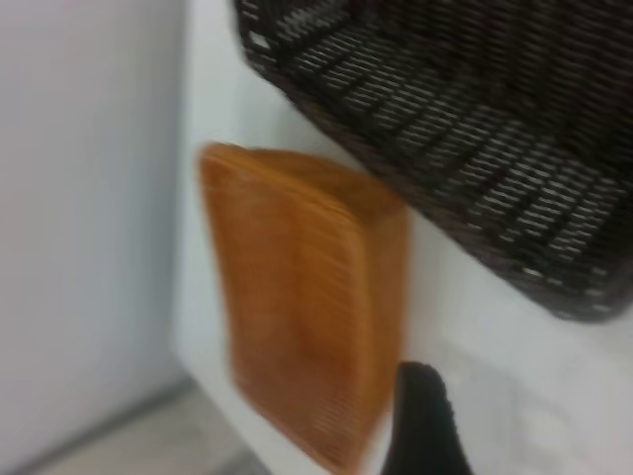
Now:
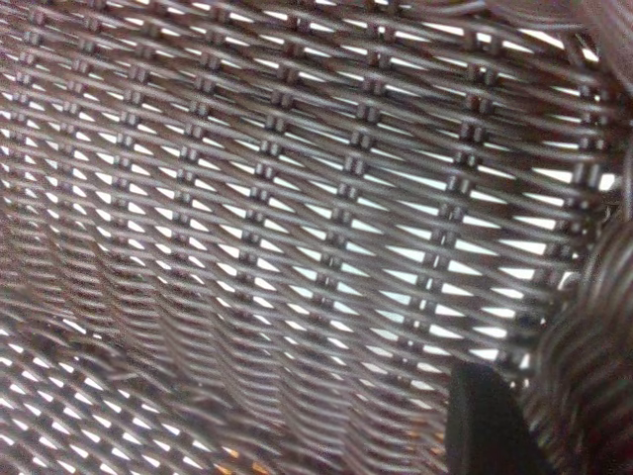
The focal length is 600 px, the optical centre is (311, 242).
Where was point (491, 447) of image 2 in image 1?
on the gripper
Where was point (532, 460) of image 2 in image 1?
on the gripper
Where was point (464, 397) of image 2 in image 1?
on the gripper
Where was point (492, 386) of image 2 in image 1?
on the gripper
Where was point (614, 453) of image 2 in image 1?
on the gripper
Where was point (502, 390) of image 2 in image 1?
on the gripper
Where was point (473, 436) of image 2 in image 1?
on the gripper
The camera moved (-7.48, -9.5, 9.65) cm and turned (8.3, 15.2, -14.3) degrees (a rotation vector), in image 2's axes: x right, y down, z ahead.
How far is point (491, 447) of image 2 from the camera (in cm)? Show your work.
Match in image 1: it moves with the camera, so can't triangulate
Depth: about 9.1 cm
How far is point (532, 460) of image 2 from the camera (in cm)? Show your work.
Match in image 1: it moves with the camera, so can't triangulate
Depth: about 8.7 cm
